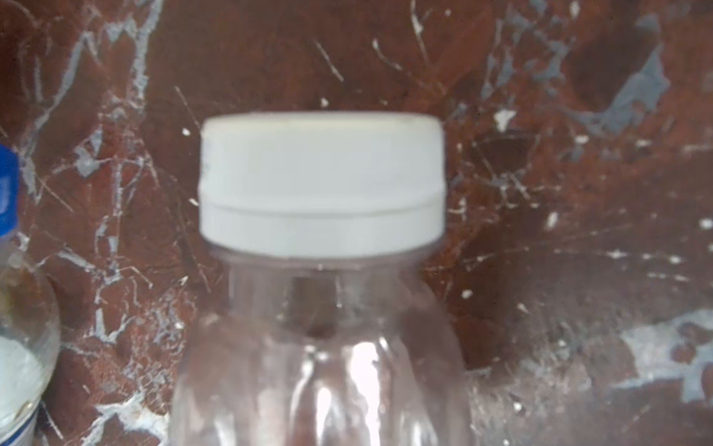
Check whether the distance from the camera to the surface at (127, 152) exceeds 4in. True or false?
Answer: true
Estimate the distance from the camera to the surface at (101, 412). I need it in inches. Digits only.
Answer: 5.7
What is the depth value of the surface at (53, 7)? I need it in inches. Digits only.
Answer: 4.5
